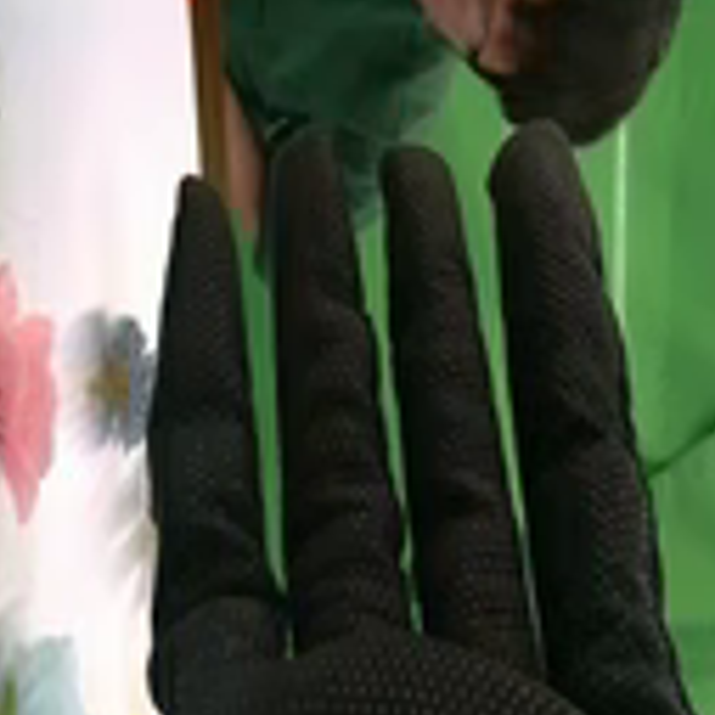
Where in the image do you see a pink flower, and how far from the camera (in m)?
(14, 396), 0.217 m
